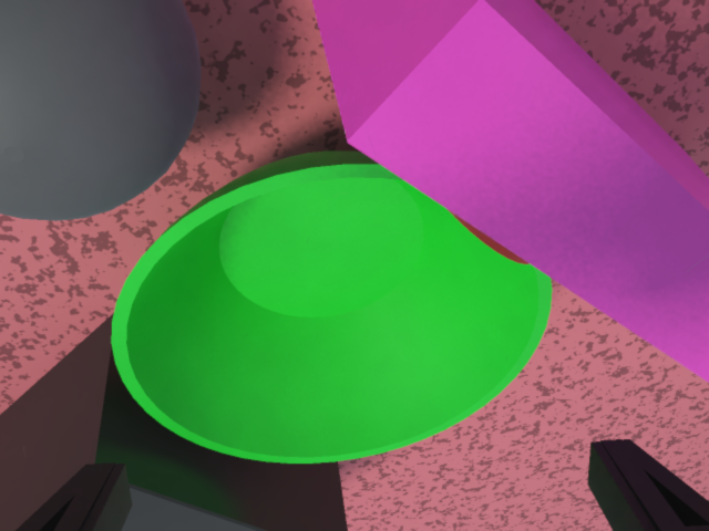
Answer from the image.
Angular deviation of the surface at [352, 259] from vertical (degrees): 90
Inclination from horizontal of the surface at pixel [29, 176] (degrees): 10
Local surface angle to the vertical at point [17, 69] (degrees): 67
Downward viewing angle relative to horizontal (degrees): 46
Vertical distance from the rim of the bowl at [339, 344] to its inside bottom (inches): 1.7
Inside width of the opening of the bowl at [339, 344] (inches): 4.8
